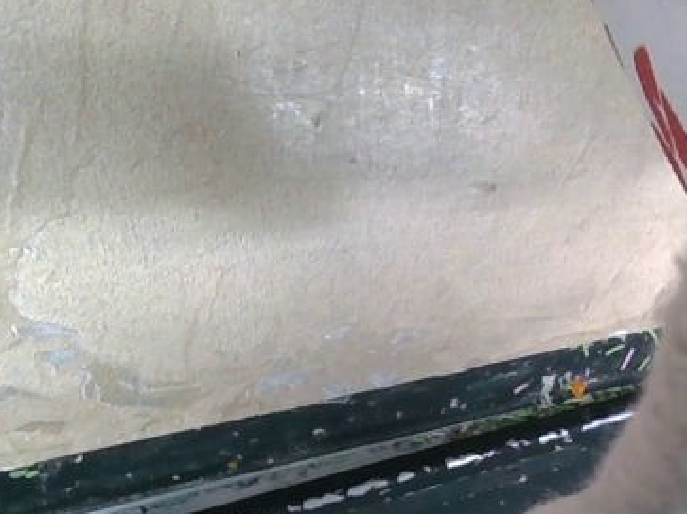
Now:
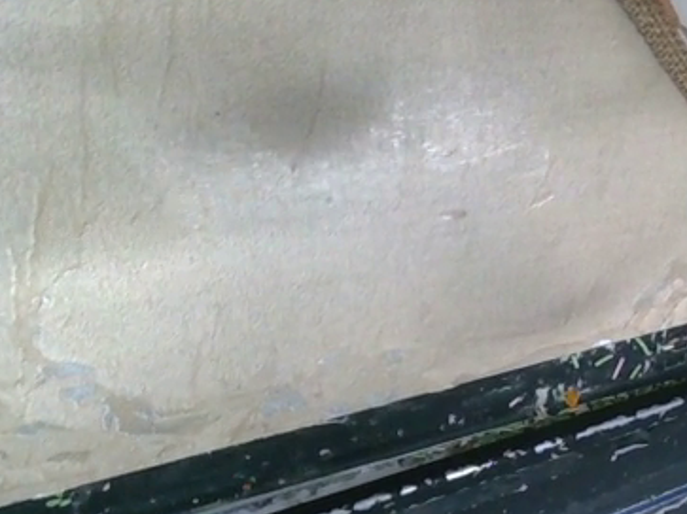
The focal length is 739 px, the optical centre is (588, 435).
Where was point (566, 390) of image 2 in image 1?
[573, 379]
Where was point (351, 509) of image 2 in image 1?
[344, 494]
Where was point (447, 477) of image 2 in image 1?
[447, 465]
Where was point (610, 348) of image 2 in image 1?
[622, 338]
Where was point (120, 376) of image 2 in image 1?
[105, 341]
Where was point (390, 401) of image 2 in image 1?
[396, 383]
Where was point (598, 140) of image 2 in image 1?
[641, 119]
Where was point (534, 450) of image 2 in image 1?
[538, 441]
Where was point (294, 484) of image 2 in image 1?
[283, 464]
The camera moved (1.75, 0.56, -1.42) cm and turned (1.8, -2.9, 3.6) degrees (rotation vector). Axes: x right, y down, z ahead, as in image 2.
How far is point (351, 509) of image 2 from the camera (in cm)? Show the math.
In image 1: (344, 494)
Lens distortion: small
With the camera's turn undone = (344, 494) rotated by (-1.8, 2.9, -3.6) degrees = (389, 530)
Shift in x = 389 - 351 = 38 px
Pixels from centre = 389 - 588 = -199 px
Depth = (focal length · move right - pixels from centre · move ahead) / shift = (739 · 1.75 - (-199) · (-1.42)) / 38 = (1293.25 - 282.58) / 38 = 1010.67 / 38 = 26.6 cm
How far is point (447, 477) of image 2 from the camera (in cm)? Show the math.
In image 1: (447, 465)
Lens distortion: small
With the camera's turn undone = (447, 465) rotated by (-1.8, 2.9, -3.6) degrees = (488, 496)
Shift in x = 488 - 447 = 41 px
Pixels from centre = 488 - 588 = -100 px
Depth = (focal length · move right - pixels from centre · move ahead) / shift = (739 · 1.75 - (-100) · (-1.42)) / 41 = (1293.25 - 142) / 41 = 1151.25 / 41 = 28.1 cm
